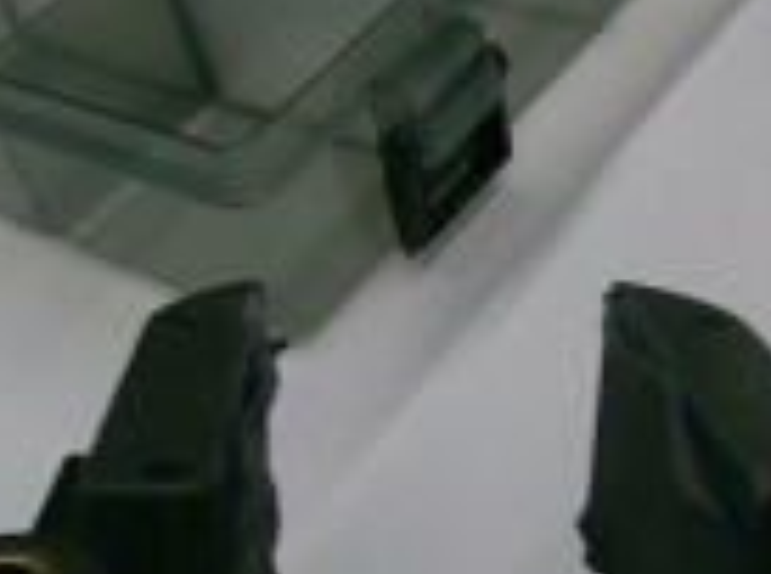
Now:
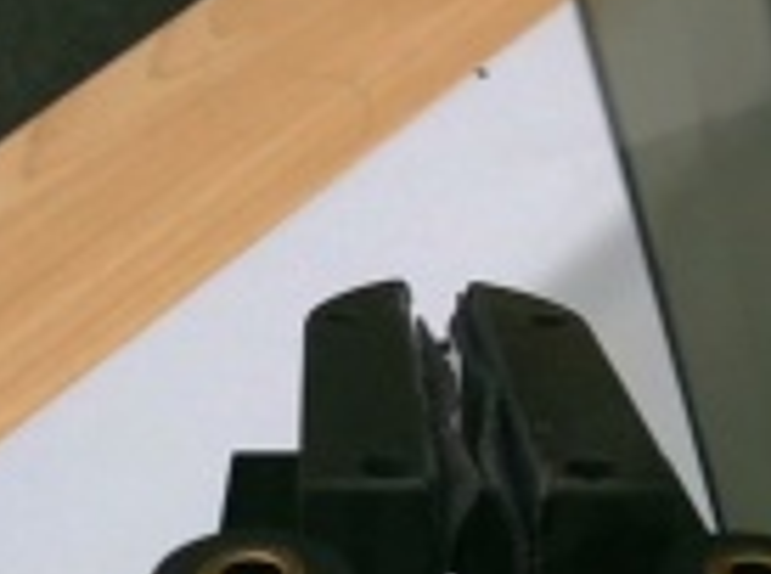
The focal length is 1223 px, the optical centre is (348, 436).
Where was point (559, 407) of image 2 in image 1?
on the gripper
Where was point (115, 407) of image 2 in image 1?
out of view
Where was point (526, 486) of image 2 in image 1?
on the gripper
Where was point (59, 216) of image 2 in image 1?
out of view
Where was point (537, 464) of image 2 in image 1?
on the gripper
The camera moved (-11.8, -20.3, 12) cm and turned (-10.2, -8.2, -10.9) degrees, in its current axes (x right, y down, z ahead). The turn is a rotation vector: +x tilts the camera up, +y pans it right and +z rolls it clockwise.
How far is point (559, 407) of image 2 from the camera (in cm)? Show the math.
Same point in image 1: it moves with the camera, so can't triangulate
Depth by eye ≈ 9.4 cm
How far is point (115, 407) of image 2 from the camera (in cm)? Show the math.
Same point in image 1: out of view, so can't triangulate
Depth by eye ≈ 23.0 cm
